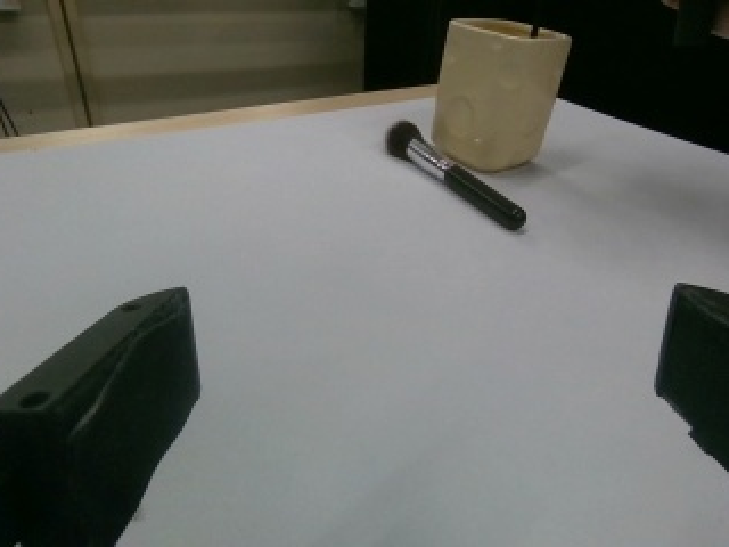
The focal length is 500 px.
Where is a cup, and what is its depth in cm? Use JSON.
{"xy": [504, 64], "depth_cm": 37.1}
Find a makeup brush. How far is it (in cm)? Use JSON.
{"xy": [406, 144], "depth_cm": 42.0}
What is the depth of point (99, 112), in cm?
138.0
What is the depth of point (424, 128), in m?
0.507
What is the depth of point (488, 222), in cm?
35.5
